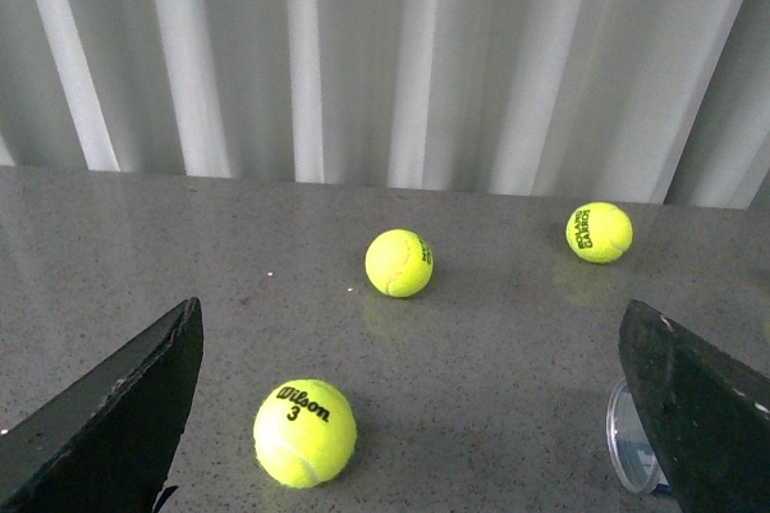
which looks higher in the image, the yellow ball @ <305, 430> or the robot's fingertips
the robot's fingertips
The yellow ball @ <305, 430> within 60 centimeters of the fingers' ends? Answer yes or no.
yes
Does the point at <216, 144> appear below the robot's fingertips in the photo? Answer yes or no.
no
